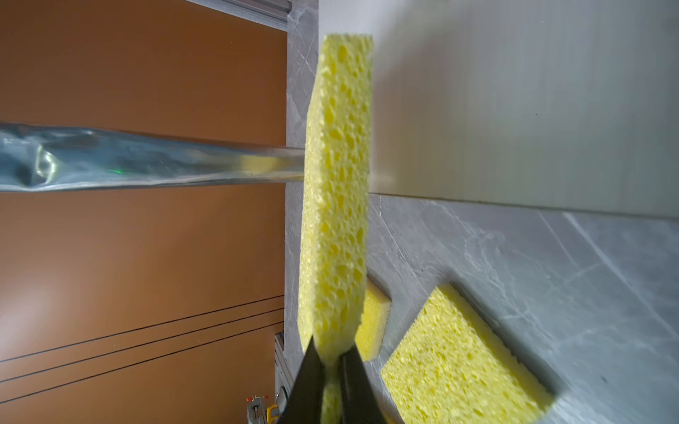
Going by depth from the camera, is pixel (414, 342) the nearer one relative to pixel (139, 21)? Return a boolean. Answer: True
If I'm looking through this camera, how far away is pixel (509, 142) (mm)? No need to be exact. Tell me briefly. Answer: The z-distance from the camera to pixel (509, 142) is 83mm.
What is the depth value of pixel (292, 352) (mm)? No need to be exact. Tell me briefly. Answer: The image puts pixel (292, 352) at a depth of 520mm.
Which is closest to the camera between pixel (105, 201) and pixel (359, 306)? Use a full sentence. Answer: Of pixel (105, 201) and pixel (359, 306), the one in front from the camera's view is pixel (359, 306).
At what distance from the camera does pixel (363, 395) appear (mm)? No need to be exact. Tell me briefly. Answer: Measured from the camera, pixel (363, 395) is 62mm away.
